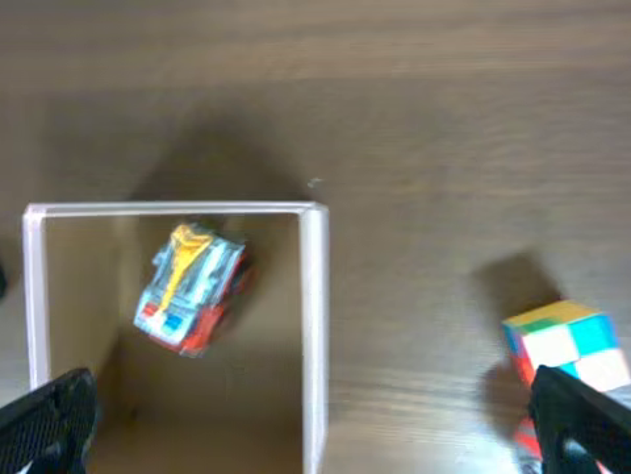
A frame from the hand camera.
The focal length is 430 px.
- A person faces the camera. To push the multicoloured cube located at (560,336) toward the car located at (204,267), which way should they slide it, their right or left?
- right
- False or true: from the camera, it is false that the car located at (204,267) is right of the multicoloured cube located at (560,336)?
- true
